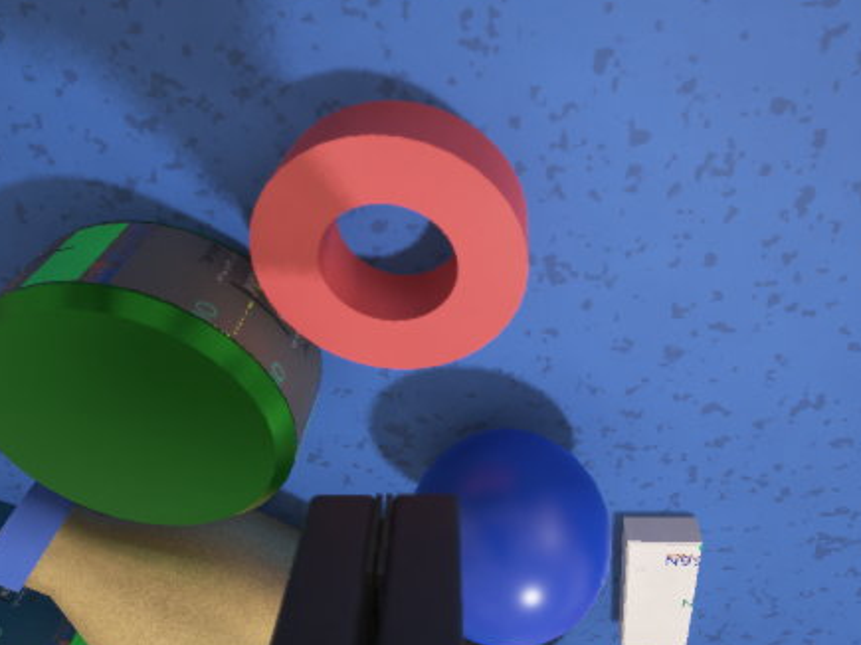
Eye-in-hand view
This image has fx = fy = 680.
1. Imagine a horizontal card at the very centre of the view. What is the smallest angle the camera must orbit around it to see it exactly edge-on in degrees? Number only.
50
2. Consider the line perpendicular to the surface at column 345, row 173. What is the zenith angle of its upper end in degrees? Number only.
0
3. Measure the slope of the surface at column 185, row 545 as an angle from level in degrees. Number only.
86
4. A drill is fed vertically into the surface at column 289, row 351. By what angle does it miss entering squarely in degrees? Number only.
90
